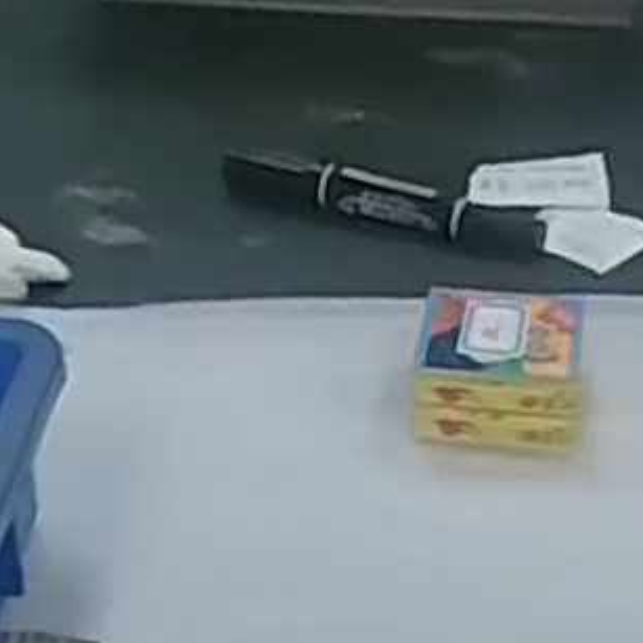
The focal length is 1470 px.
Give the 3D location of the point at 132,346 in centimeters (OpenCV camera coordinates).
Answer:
(-6.8, 0.9, 54.0)

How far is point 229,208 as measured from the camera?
63.7 cm

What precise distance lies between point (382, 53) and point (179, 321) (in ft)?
0.987

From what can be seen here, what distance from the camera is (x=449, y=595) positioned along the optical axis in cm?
43.0

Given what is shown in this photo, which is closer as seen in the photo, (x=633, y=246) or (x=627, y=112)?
(x=633, y=246)

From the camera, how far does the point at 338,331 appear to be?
551 millimetres

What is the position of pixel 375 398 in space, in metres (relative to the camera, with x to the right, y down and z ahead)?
(0.019, 0.027, 0.519)

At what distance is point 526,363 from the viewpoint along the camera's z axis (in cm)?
47.9

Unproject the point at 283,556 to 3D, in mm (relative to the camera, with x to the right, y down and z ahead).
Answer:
(-12, 72, 448)

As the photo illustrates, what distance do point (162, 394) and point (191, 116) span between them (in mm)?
231

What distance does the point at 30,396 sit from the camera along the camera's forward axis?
0.415 meters

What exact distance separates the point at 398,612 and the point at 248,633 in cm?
4.4

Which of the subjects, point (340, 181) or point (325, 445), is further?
point (340, 181)

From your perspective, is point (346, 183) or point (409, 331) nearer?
point (409, 331)

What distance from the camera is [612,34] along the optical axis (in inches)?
30.53

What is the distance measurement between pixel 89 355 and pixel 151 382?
27 mm

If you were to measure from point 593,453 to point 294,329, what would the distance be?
0.426 ft

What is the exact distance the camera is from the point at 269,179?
2.074 feet

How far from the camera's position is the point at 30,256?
1.916 ft

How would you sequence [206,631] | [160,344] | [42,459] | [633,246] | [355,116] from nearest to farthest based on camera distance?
[206,631] < [42,459] < [160,344] < [633,246] < [355,116]

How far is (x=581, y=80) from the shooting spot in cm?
75.8

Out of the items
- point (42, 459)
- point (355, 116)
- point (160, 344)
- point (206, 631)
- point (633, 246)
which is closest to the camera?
point (206, 631)

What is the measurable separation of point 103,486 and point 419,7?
16.19 inches
